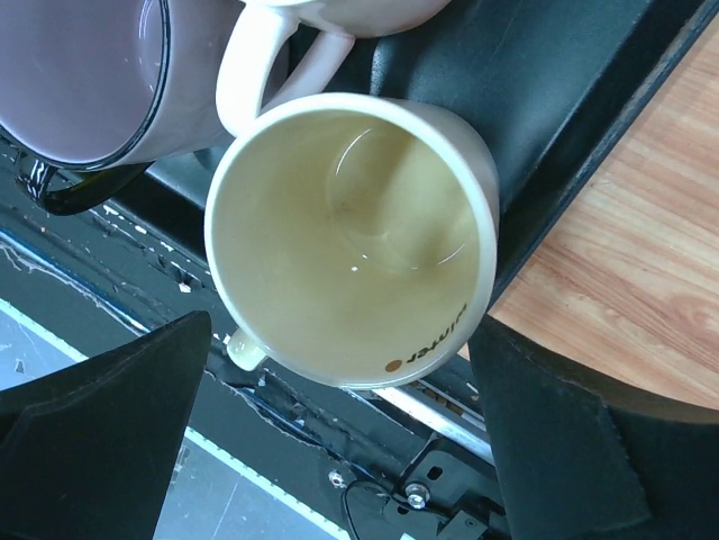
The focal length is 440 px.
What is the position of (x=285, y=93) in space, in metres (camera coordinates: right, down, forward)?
(-0.026, -0.063, 0.158)

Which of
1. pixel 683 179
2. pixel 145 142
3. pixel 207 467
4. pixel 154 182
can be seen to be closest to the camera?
pixel 145 142

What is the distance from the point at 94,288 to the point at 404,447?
0.22 meters

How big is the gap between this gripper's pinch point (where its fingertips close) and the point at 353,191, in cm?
7.3

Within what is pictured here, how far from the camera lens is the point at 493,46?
6.68 inches

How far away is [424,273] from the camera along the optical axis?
19.3 cm

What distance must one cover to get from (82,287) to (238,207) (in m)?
0.21

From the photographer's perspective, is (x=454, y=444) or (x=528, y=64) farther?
(x=454, y=444)

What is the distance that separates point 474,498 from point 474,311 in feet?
0.58

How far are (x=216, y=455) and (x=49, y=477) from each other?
24.5 centimetres

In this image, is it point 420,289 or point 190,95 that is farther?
point 420,289

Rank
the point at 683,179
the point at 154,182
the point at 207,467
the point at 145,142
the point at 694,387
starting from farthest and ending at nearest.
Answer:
the point at 207,467, the point at 154,182, the point at 694,387, the point at 683,179, the point at 145,142

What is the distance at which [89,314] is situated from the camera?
0.29m

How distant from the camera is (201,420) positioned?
287 mm

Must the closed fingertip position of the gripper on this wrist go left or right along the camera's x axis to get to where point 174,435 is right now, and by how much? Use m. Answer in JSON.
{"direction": "left", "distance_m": 0.045}

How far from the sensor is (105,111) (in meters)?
0.17

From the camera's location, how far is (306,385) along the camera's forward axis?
25.7 cm

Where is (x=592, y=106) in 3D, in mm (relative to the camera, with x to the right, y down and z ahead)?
(88, -60, 161)

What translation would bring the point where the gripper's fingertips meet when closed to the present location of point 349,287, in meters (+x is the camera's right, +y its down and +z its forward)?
(0.004, -0.012, 0.023)

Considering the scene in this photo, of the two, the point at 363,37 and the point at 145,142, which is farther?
the point at 363,37

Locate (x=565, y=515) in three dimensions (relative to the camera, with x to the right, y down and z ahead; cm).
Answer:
(4.1, 4.8, 8.4)

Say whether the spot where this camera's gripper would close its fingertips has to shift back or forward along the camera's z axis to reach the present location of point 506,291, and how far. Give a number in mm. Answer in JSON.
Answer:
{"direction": "forward", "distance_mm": 52}

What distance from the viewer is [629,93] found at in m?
0.14

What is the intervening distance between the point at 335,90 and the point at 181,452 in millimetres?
264

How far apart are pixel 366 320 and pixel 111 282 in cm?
20.1

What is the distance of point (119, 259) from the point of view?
0.27 metres

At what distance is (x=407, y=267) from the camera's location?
0.660ft
